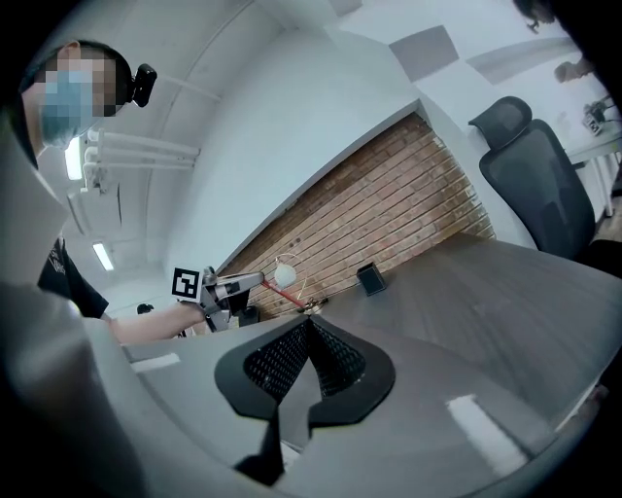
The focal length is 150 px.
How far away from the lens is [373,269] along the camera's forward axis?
23.36 inches

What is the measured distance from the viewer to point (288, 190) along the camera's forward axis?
0.837 meters

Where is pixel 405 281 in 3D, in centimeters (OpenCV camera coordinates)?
(37.6, 15.1, 52.2)

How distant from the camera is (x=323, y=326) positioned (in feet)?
0.303

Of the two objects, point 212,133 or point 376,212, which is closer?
point 376,212

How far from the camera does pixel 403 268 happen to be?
645 mm

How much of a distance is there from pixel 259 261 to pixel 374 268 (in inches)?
38.15

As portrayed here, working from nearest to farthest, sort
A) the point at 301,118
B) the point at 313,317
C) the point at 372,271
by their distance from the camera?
the point at 313,317 → the point at 372,271 → the point at 301,118

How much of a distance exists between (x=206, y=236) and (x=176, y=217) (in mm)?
1287

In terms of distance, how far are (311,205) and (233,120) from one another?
3.717ft

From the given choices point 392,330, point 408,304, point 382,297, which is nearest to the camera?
point 392,330

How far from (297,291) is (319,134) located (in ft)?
3.428

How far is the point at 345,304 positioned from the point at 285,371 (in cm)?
65.6

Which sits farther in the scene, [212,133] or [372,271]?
[212,133]

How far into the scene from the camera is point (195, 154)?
4.329 feet

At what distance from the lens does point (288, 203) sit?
0.917 metres

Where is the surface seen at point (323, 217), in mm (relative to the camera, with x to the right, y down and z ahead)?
(68, -167, 907)

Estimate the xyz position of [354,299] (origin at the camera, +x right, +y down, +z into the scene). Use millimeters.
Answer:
(206, 270, 678)

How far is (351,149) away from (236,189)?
89.7 cm

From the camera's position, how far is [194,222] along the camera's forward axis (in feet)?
4.958

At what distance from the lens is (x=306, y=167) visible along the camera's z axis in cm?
76.2

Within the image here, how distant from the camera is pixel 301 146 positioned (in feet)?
2.477

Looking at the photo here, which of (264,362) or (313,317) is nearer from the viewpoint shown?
(264,362)
